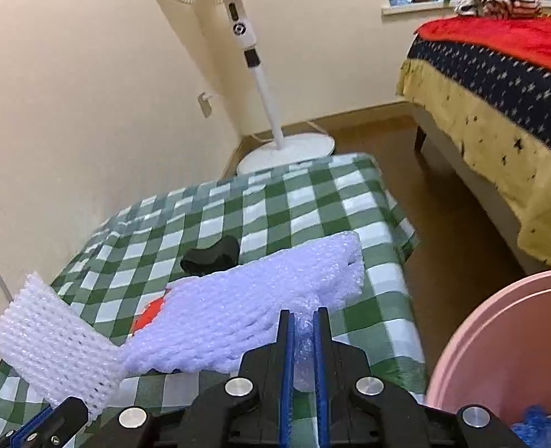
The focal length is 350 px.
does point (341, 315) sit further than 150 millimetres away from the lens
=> yes
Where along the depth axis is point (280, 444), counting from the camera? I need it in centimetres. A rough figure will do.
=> ~6 centimetres
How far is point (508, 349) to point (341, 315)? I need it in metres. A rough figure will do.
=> ~0.15 metres
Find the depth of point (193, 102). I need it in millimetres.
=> ~1129 millimetres
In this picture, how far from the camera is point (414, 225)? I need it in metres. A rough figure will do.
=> ~0.86 metres
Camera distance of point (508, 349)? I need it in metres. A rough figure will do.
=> ~0.23 metres
